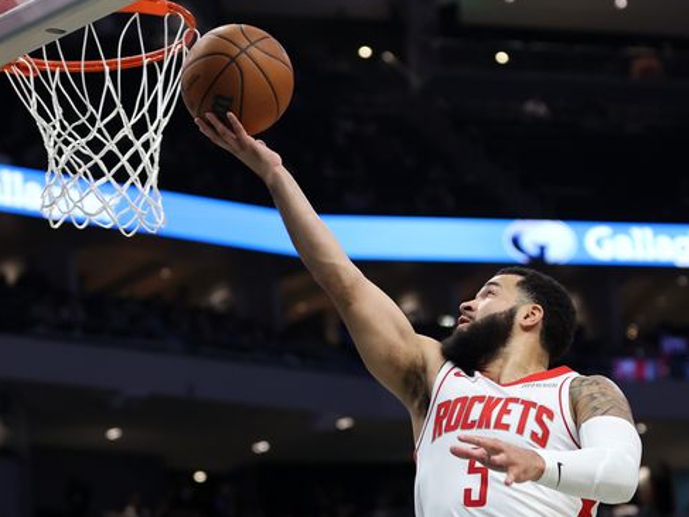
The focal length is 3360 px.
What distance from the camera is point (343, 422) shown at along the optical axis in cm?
5384

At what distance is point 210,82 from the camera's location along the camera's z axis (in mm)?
9708

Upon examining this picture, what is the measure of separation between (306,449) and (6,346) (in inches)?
573

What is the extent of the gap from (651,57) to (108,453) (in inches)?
686

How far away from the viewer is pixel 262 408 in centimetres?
5128

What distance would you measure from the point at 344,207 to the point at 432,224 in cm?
181

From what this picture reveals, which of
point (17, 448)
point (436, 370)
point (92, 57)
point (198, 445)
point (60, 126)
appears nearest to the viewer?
point (436, 370)

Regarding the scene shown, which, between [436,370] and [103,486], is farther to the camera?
[103,486]

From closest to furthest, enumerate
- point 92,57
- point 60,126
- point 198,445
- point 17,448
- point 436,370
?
1. point 436,370
2. point 60,126
3. point 92,57
4. point 17,448
5. point 198,445

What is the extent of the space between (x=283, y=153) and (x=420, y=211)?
2.81 meters

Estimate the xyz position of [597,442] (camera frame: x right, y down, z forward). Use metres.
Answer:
(0.58, 0.42, 7.66)

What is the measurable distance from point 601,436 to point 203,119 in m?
1.98

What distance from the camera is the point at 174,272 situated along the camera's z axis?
5898 cm

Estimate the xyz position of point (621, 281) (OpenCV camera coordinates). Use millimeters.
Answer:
(5347, 436, 64694)

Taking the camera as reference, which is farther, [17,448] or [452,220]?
[452,220]

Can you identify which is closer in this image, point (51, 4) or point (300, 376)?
point (51, 4)

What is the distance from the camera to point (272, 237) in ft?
184

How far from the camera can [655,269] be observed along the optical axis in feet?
206

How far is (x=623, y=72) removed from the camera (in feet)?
228

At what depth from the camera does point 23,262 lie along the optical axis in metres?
54.2

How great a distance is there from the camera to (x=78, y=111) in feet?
45.3

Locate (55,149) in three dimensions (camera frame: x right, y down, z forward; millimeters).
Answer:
(-1080, -408, 12561)

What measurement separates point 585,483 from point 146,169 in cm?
514
